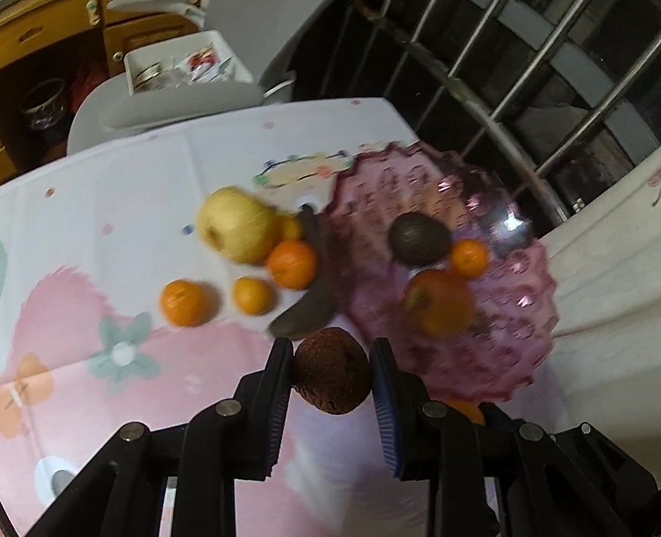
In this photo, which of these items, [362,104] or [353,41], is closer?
[362,104]

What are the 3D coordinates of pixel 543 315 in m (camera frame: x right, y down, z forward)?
(0.235, 0.052, 0.301)

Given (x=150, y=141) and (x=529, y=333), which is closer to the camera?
(x=529, y=333)

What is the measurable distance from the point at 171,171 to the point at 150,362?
0.686ft

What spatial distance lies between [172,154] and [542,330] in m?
0.461

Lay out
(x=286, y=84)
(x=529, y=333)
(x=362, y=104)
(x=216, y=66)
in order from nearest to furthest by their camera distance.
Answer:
(x=529, y=333), (x=362, y=104), (x=286, y=84), (x=216, y=66)

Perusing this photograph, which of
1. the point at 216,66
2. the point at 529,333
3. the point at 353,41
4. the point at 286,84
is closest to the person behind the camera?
the point at 529,333

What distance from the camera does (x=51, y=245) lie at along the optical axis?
0.815ft

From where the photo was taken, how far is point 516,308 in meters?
0.324

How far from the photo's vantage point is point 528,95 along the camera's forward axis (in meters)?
0.382

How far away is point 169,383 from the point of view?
0.238 meters

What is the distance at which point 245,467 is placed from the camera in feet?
0.215

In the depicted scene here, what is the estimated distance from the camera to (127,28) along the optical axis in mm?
649

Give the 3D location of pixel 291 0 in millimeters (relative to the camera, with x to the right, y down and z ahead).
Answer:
(-61, -438, 392)

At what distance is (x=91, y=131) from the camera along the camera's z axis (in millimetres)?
541

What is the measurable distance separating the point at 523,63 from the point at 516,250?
0.299 meters

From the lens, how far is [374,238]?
33.0 cm

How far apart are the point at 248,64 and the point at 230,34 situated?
158mm

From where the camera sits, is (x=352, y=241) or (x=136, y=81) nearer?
(x=352, y=241)

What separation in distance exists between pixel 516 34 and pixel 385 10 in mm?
314

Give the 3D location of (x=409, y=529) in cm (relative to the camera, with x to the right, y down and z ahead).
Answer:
(7.6, 25.0, 23.0)

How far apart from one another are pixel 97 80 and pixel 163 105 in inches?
40.78

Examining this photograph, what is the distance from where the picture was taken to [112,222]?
28.0 centimetres
